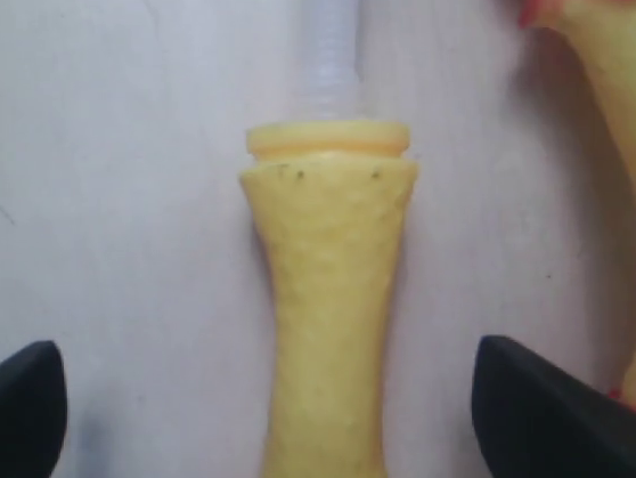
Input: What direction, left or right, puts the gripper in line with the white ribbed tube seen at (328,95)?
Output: right
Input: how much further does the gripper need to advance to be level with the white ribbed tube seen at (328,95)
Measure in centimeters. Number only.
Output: 4.9
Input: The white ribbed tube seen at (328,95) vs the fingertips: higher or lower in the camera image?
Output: higher
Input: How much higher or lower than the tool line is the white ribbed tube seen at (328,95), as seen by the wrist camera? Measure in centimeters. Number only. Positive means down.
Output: -5.5
